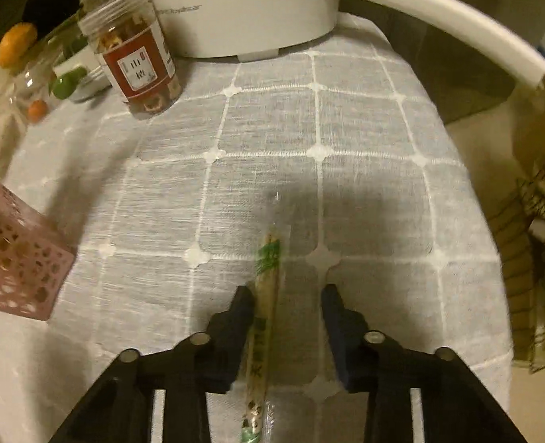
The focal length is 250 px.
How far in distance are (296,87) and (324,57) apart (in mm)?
62

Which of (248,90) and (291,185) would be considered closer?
(291,185)

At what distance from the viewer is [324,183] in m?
0.144

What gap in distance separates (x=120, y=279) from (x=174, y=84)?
0.167 metres

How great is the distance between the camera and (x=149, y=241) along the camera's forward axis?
0.142 meters

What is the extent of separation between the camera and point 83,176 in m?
0.172

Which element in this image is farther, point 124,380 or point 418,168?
point 418,168

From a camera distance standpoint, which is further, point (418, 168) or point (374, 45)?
point (374, 45)

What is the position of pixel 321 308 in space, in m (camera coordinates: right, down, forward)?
(0.024, 0.044, 0.117)

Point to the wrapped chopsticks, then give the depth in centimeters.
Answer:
(264,309), 11.6 centimeters

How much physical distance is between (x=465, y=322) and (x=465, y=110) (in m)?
0.756

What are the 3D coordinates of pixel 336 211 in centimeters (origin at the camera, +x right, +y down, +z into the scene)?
(3.6, -0.6, 13.6)

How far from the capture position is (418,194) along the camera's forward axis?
0.134m

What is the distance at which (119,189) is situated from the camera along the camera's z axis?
0.161 meters

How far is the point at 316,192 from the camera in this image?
142 mm

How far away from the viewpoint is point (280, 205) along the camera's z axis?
14.2 cm

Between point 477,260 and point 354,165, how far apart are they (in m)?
0.103

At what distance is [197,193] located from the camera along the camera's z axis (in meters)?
0.151
